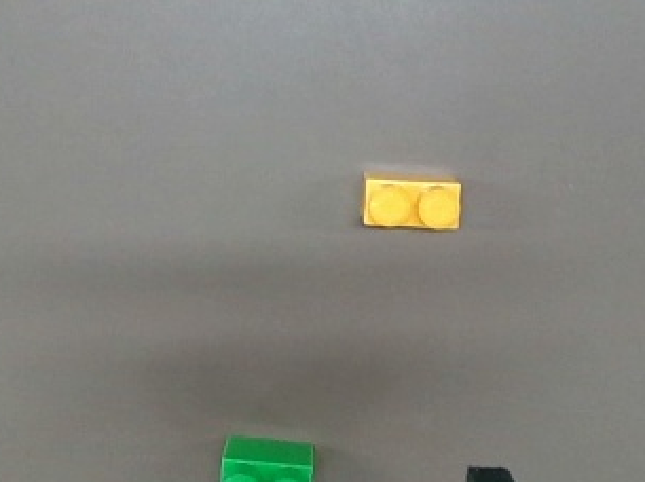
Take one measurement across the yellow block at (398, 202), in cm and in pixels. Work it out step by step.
Physical size ≈ 6.3 cm
Opposite edges: (362, 201), (459, 204)
Apparent size = √((459 - 362)² + (204 - 201)²) = 97 px
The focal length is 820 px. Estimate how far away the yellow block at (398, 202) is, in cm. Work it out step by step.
Distance from the camera = focal length × physical size / apparent size = 820 × 6.3 / 97 = 53.3 cm
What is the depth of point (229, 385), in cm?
59.5
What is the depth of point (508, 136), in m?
0.57
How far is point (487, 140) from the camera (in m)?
0.57
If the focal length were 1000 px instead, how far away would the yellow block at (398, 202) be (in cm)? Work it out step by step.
Distance from the camera = focal length × physical size / apparent size = 1000 × 6.3 / 97 = 64.9 cm
